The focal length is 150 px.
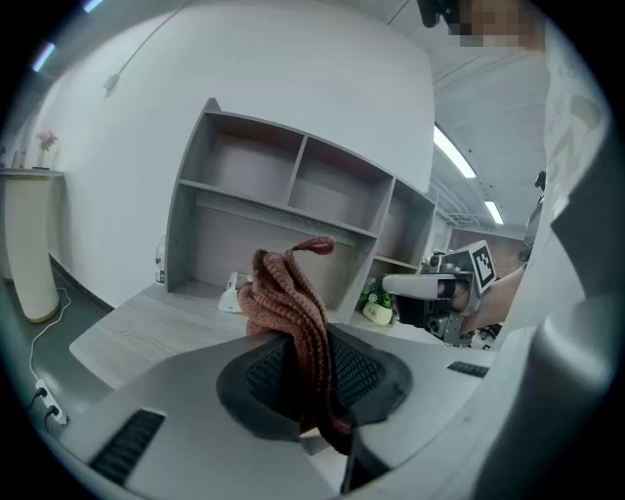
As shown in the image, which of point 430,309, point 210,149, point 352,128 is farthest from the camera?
point 352,128

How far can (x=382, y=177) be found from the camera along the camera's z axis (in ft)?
1.503

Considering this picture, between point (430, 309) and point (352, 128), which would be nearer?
point (430, 309)

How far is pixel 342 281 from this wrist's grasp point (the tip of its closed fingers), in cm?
51.1

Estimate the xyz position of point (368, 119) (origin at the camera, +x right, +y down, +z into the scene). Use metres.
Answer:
(0.242, -0.560, 0.487)

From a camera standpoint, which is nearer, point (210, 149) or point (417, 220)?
point (210, 149)

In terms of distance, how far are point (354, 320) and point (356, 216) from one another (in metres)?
0.425

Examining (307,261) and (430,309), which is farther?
(307,261)

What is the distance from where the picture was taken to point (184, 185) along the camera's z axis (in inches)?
12.20

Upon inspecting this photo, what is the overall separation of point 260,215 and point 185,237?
0.271m

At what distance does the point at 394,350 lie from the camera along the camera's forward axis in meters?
0.061

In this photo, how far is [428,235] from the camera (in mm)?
514

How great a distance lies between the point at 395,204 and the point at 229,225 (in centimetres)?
68.8

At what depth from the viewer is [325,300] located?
0.616m

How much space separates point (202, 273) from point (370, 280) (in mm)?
689

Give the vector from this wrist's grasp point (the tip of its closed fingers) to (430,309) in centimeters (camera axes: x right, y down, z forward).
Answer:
(15.8, 3.0, 5.7)

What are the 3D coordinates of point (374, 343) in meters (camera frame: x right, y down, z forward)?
(0.035, 0.053, 0.071)

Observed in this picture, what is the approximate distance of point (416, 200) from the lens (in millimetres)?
531

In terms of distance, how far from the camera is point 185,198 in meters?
0.351

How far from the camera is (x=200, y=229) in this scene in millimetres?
446

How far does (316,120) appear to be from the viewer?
0.452 metres

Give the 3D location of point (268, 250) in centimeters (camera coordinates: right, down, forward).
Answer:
(-15.9, 0.3, 51.8)

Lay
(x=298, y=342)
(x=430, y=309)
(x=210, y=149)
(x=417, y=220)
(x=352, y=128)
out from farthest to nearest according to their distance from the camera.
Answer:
(x=417, y=220) > (x=352, y=128) > (x=210, y=149) > (x=430, y=309) > (x=298, y=342)

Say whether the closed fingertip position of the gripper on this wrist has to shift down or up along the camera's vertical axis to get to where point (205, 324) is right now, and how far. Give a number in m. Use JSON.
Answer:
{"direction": "down", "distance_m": 0.142}

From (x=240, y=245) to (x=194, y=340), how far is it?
1.078 feet

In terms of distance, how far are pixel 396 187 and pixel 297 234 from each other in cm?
41.9

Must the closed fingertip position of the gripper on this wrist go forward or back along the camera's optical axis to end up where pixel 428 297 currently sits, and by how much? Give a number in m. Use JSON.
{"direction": "forward", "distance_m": 0.029}
